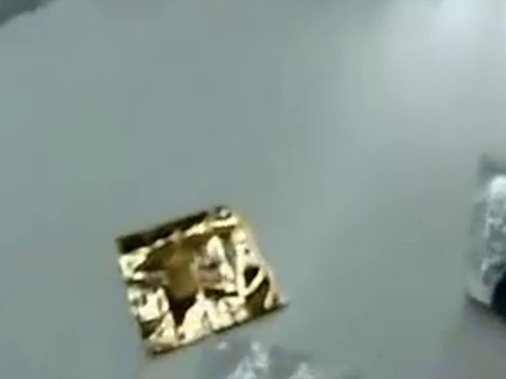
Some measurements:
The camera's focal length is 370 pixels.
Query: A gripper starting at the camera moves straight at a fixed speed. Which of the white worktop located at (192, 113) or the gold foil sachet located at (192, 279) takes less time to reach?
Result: The gold foil sachet
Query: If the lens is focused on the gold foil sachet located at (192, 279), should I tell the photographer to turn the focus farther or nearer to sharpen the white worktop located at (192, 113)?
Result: Farther
